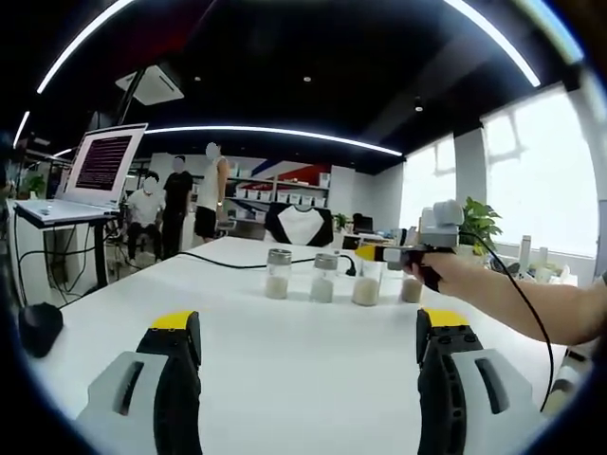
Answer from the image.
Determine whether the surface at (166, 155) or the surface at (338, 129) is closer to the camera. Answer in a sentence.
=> Pretty sure it's the surface at (338, 129).
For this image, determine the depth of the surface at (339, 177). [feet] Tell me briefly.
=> 16.7 feet.
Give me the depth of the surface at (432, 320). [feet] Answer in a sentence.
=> Its depth is about 0.3 feet.
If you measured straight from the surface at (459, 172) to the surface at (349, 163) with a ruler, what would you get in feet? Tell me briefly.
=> 10.2 feet
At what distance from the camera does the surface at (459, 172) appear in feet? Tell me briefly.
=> Looks like 7.7 feet.
